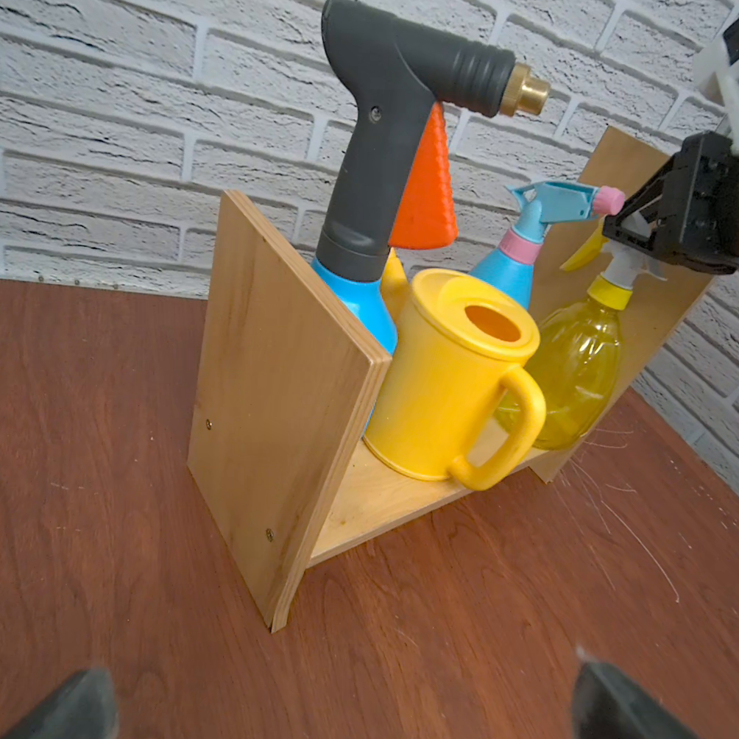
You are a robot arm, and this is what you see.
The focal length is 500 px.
1. If you want to line up with the blue pump sprayer at x=552, y=200, is it a left or a right move?
Right, as far as I can tell.
2. From where this photo was taken, how far away is the blue pump sprayer at x=552, y=200, in cm?
Approximately 35.8 cm.
3. For the yellow watering can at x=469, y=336, what's the left/right correction for the gripper, in cm?
About 7.5 cm right, I think.
4. What vertical correction in the tool frame aligns the tool tip with the blue pump sprayer at x=552, y=200, in cm?
4.9 cm up in the wrist view.
5. How much farther forward along the approach axis is the yellow watering can than the fingertips, in cm?
Roughly 22.6 cm ahead of the tips.
